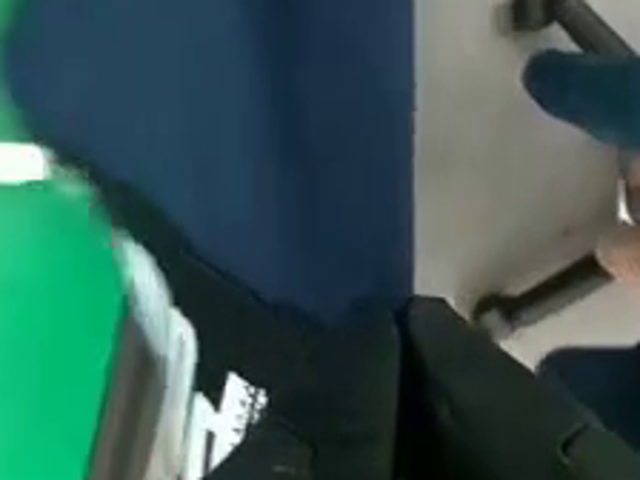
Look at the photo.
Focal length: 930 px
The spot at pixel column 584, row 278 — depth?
About 1.142 meters.

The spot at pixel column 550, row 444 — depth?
About 0.070 meters.

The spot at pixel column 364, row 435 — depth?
About 0.071 meters.

